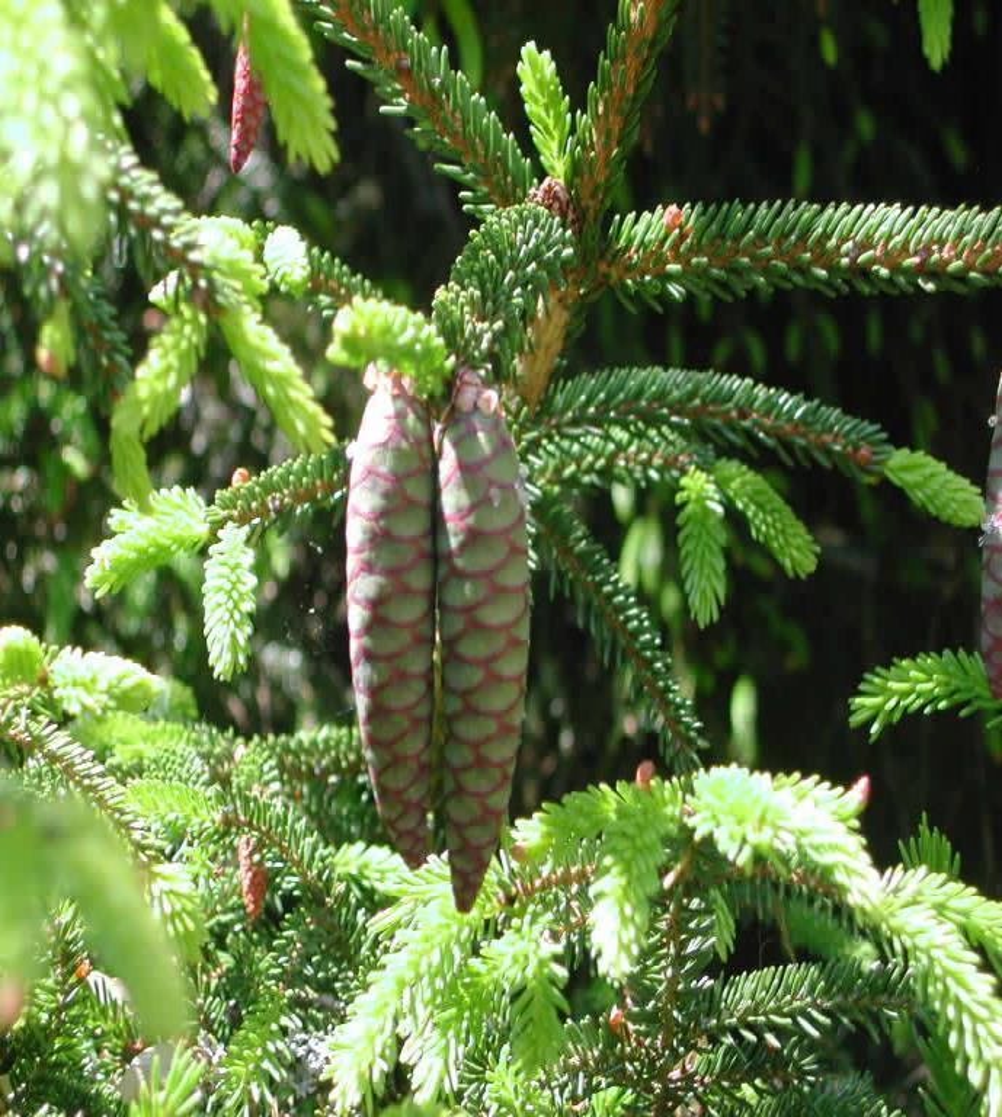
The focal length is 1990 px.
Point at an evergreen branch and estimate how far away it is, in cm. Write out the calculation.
Position in the image: (713, 415)
Opposite edges: (550, 394), (887, 441)
Apparent span = √((887 - 550)² + (441 - 394)²) = 340 px
Real span ≈ 5.9 cm
Depth = focal length × real span / apparent span = 1990 × 5.9 / 340 = 34.5 cm
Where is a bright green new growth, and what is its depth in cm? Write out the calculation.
Position in the image: (701, 546)
Opposite edges: (697, 469), (706, 626)
Apparent span = √((706 - 697)² + (626 - 469)²) = 157 px
Real span ≈ 2.7 cm
Depth = focal length × real span / apparent span = 1990 × 2.7 / 157 = 34.2 cm
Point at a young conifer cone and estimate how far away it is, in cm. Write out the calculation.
Position in the image: (480, 626)
Opposite edges: (467, 909), (476, 377)
Apparent span = √((476 - 467)² + (909 - 377)²) = 532 px
Real span ≈ 7.2 cm
Depth = focal length × real span / apparent span = 1990 × 7.2 / 532 = 26.9 cm
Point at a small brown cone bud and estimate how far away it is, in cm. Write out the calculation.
Position in the image: (245, 106)
Opposite edges: (237, 173), (246, 18)
Apparent span = √((246 - 237)² + (173 - 18)²) = 155 px
Real span ≈ 2.5 cm
Depth = focal length × real span / apparent span = 1990 × 2.5 / 155 = 32.1 cm
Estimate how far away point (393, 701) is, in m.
0.272
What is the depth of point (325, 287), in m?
0.340
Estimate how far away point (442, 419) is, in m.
0.277
